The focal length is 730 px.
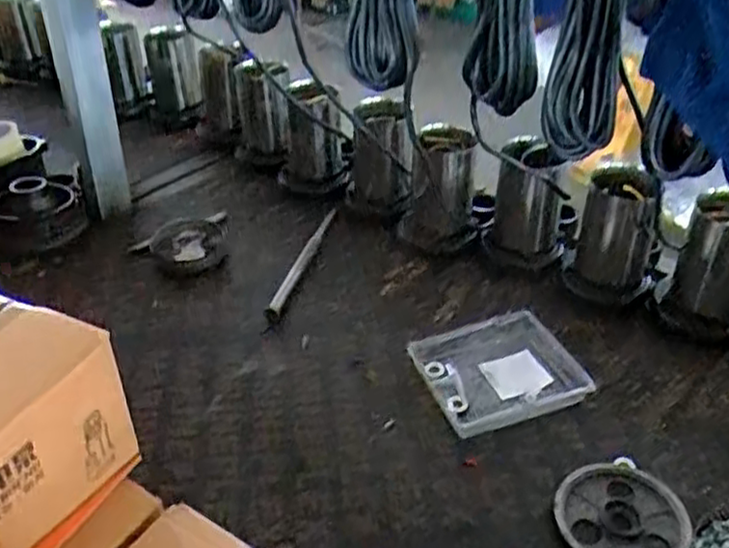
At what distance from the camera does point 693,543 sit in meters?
0.67

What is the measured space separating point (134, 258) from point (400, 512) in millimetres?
595

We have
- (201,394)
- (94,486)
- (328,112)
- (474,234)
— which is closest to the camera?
(94,486)

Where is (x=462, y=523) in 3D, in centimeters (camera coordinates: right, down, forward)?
(9.5, 24.3, 71.1)

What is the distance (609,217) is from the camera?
3.061 ft

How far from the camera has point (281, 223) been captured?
1.16m

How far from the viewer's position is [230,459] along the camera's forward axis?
779 mm

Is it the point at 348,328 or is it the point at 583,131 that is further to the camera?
the point at 348,328

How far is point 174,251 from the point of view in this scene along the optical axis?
3.556 feet

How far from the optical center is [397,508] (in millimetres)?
726

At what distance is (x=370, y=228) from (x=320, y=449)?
47.6 centimetres

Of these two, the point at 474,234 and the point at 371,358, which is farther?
the point at 474,234

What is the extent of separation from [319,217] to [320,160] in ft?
0.36

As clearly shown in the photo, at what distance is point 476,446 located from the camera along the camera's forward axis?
2.587 ft

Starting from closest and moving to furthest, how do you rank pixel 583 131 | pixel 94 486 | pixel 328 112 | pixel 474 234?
1. pixel 94 486
2. pixel 583 131
3. pixel 474 234
4. pixel 328 112

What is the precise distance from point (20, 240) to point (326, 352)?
1.680ft

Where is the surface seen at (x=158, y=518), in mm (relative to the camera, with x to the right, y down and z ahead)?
(-157, 186, 555)

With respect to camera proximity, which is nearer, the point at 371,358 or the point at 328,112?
the point at 371,358

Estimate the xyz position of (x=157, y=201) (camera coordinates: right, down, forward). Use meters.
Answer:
(-0.364, -0.128, 1.284)

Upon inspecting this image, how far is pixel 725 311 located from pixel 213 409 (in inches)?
24.78

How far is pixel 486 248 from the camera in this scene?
106.9 centimetres

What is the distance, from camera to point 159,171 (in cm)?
131.1

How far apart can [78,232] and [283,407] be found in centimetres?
51.4
